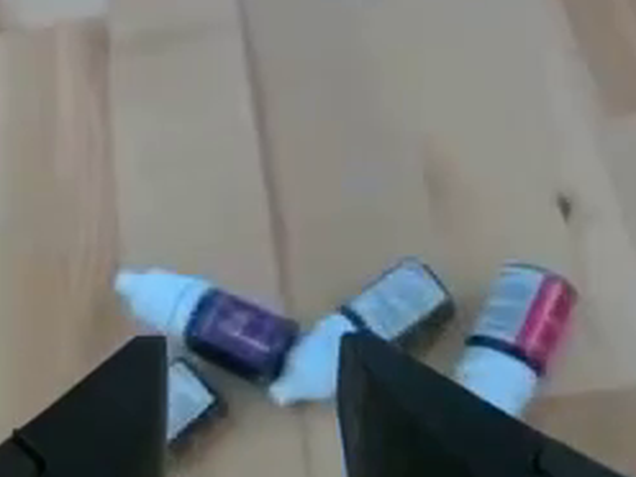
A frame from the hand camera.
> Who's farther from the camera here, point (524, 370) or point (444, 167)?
Point (444, 167).
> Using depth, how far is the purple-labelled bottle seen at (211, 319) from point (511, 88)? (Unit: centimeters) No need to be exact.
Approximately 11 cm.
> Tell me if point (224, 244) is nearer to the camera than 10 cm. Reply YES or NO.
NO.
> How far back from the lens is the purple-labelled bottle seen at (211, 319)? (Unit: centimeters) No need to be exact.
Approximately 20 cm.
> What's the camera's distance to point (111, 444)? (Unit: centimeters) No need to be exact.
Approximately 7 cm.
